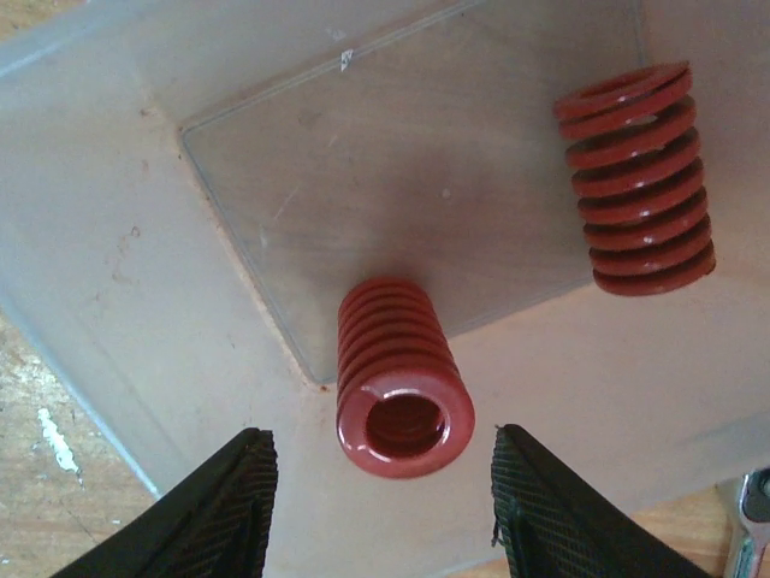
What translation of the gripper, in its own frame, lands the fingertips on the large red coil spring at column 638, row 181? 5.8 centimetres to the right; 4.6 centimetres up; 3.7 centimetres forward
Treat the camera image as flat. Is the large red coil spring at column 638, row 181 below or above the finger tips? above
